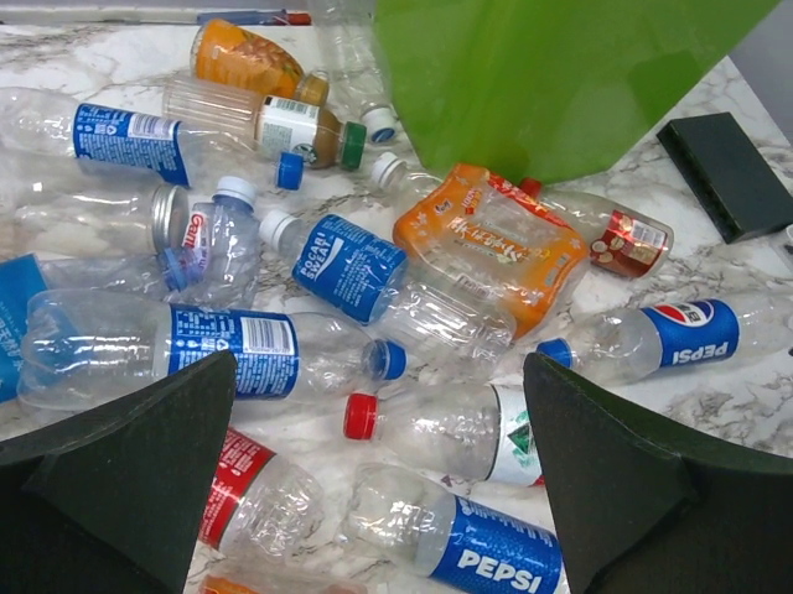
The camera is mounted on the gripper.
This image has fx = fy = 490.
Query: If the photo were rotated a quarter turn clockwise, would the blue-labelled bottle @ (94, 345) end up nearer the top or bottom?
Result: top
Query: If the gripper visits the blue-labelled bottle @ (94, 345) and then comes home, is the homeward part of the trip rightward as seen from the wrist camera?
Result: yes
